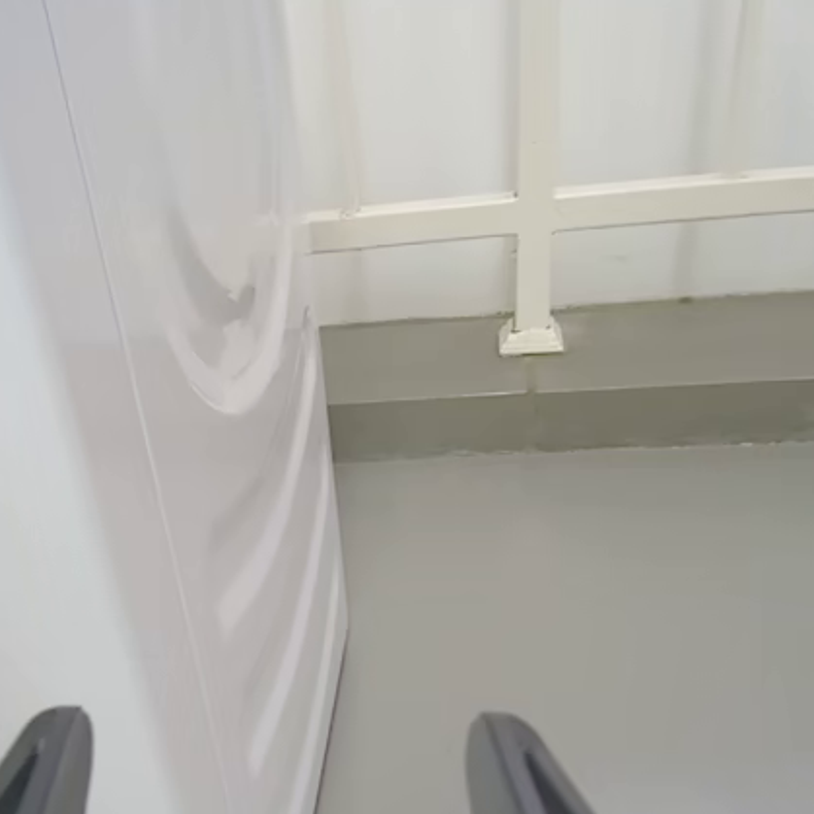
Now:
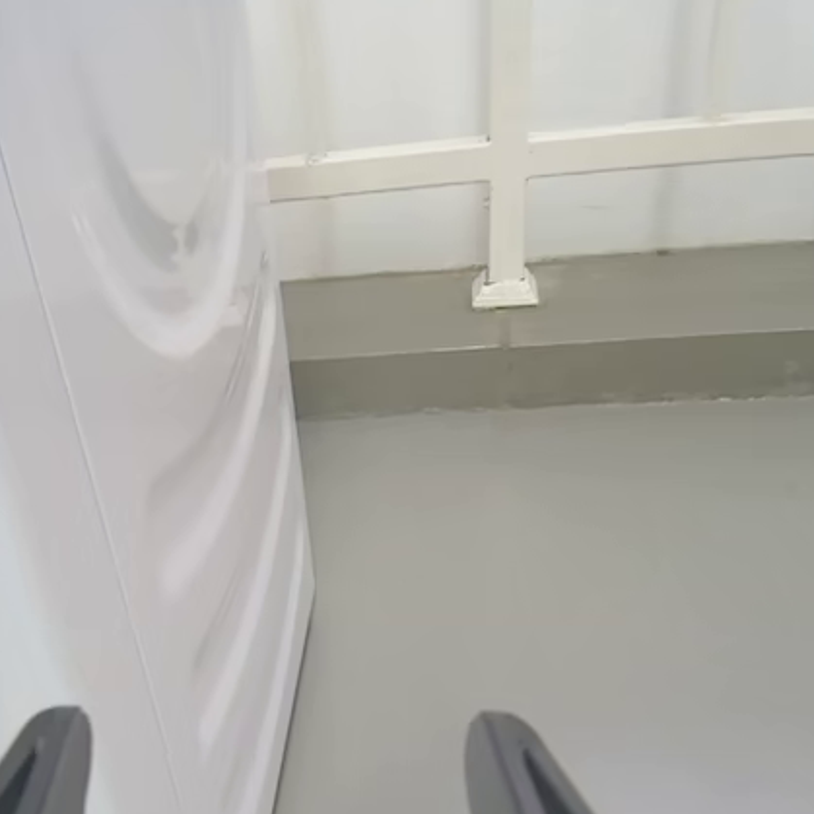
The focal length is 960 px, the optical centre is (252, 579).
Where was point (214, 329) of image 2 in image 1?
[266, 385]
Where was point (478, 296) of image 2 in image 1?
[505, 343]
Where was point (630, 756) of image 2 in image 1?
[655, 790]
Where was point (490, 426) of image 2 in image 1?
[517, 468]
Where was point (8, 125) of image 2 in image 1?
[106, 220]
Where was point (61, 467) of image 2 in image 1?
[141, 517]
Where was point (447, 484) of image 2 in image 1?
[476, 525]
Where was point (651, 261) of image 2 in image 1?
[674, 309]
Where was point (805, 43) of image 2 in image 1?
out of view
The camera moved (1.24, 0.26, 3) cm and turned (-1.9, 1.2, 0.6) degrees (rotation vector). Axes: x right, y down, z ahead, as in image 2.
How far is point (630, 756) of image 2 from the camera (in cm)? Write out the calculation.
Match in image 1: (655, 790)
Lens distortion: small
With the camera's turn undone = (655, 790) rotated by (1.9, -1.2, -0.6) degrees = (631, 751)
Shift in y = 751 - 756 = -5 px, too small to triangulate
Depth by eye ≈ 55.6 cm
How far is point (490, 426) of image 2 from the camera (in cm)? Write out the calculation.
Match in image 1: (517, 468)
Lens distortion: small
With the camera's turn undone = (517, 468) rotated by (1.9, -1.2, -0.6) degrees = (495, 434)
Shift in y = 434 - 426 = 8 px, too small to triangulate
Depth by eye ≈ 86.6 cm
